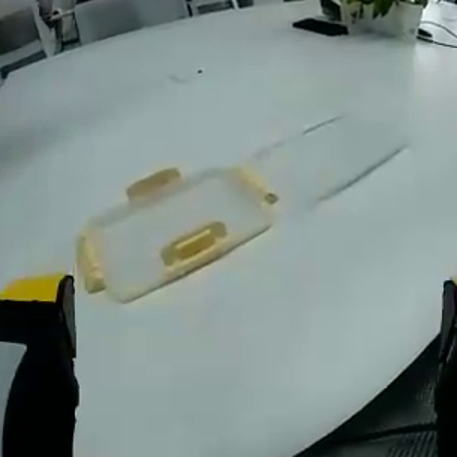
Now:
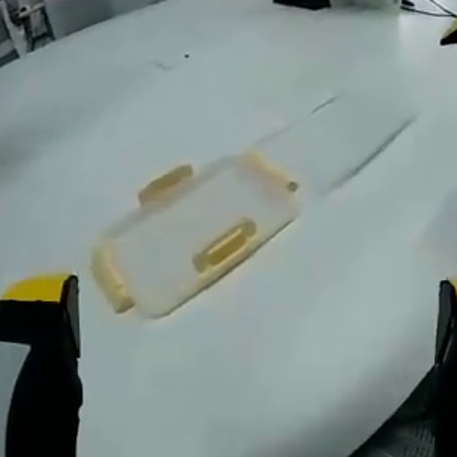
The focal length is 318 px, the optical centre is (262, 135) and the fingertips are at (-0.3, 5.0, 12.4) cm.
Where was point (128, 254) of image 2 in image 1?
[110, 243]
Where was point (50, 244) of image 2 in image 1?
[44, 226]
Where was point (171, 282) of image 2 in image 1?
[143, 272]
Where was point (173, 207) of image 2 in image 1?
[159, 206]
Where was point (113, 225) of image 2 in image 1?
[100, 215]
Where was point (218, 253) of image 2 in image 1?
[185, 249]
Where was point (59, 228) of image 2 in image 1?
[54, 214]
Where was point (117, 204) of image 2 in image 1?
[108, 197]
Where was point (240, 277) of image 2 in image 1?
[210, 275]
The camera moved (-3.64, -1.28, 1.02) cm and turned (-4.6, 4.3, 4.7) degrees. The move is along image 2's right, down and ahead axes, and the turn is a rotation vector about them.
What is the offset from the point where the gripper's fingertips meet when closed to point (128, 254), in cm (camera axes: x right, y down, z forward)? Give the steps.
In image 1: (110, 243)
Lens distortion: too large to triangulate
Depth by eye ~ 25.4 cm
Right of the camera ~ -12.1 cm
Down from the camera ~ 10.7 cm
From the fingertips = (right, down, depth) - fingertips = (-12.1, 10.7, 25.4) - (-0.3, 5.0, 12.4) = (-11.8, 5.7, 13.0) cm
Between the fingers? no
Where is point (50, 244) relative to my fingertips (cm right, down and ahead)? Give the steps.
In image 1: (44, 226)
Lens distortion: too large to triangulate
Depth by eye ~ 25.8 cm
Right of the camera ~ -21.8 cm
Down from the camera ~ 11.2 cm
From the fingertips = (right, down, depth) - fingertips = (-21.8, 11.2, 25.8) - (-0.3, 5.0, 12.4) = (-21.5, 6.2, 13.4) cm
Between the fingers? no
